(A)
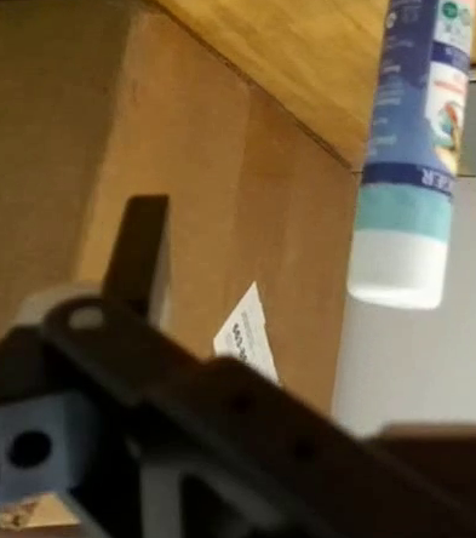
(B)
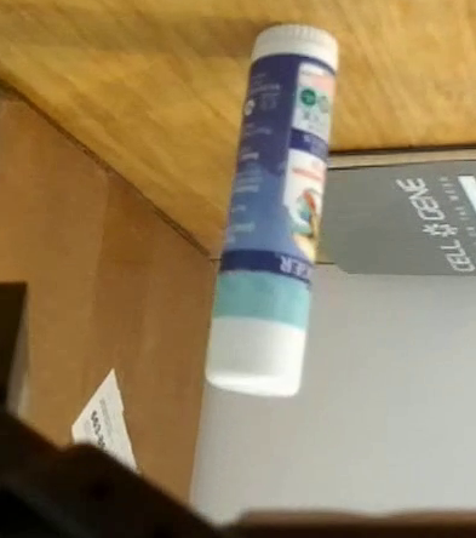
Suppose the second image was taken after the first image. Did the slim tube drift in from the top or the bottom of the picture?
the top
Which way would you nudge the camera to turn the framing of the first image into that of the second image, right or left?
right
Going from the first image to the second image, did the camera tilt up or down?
up
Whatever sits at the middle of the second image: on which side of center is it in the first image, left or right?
right
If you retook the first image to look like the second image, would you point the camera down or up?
up
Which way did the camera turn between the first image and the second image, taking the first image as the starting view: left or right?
right
